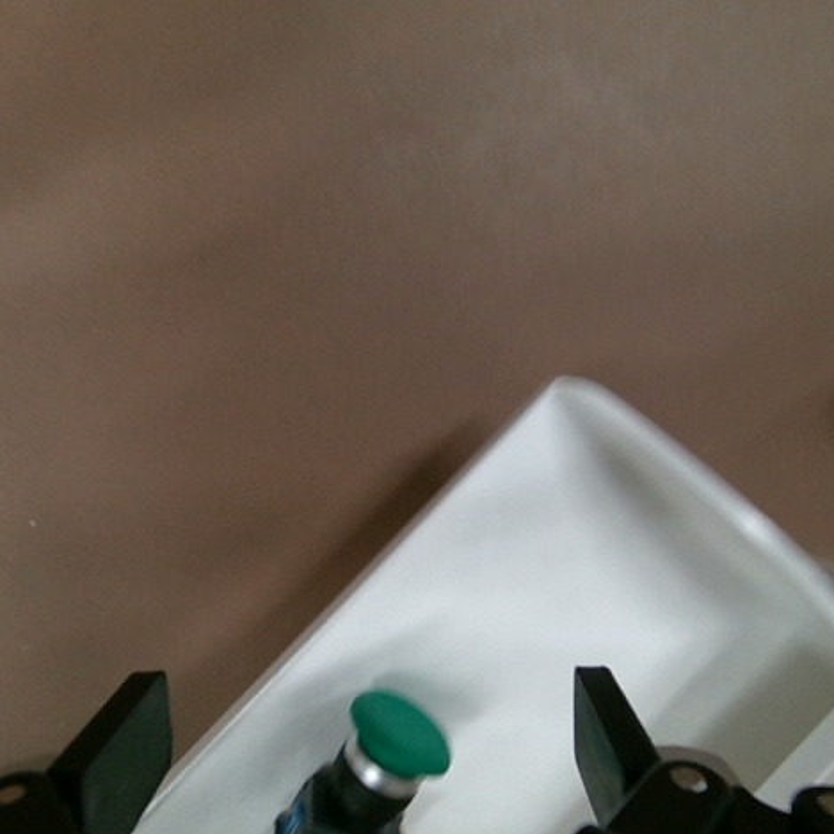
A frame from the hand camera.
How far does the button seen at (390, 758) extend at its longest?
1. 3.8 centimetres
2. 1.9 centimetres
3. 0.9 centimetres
1
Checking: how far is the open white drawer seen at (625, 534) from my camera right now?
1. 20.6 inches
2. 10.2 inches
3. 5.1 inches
2
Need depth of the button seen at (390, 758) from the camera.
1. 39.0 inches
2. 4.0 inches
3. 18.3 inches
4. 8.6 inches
4
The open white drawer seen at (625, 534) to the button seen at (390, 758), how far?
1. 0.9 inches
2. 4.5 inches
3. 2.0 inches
2
